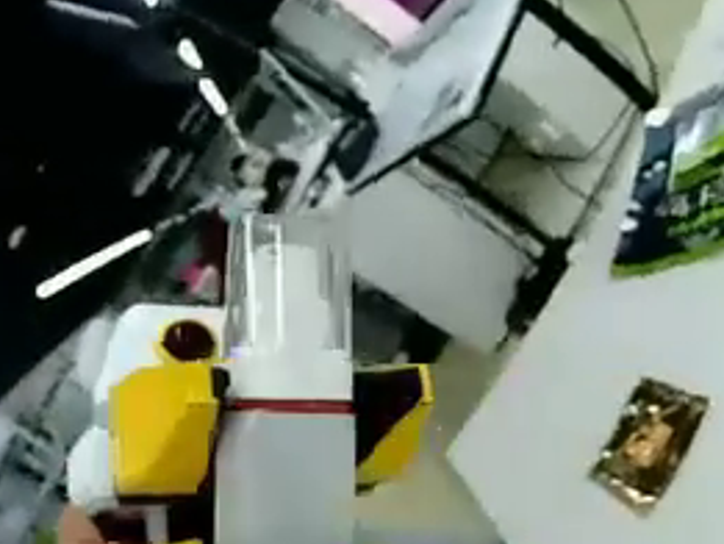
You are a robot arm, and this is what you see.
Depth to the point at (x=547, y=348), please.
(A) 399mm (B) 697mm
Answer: (A)
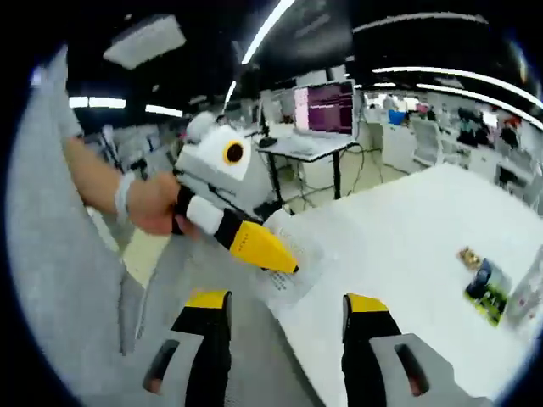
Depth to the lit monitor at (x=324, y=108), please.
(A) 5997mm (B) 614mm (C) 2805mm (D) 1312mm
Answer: (B)
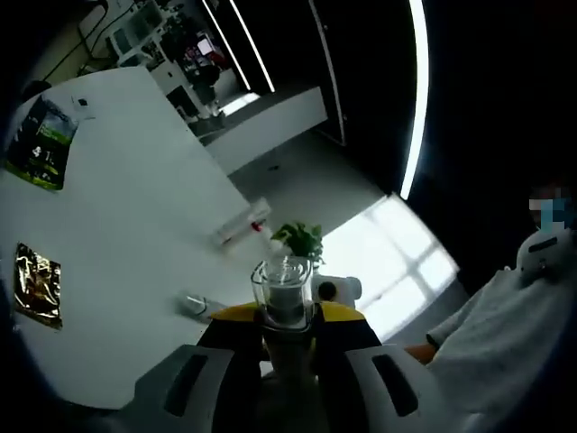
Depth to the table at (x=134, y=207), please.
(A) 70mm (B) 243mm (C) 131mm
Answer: (B)
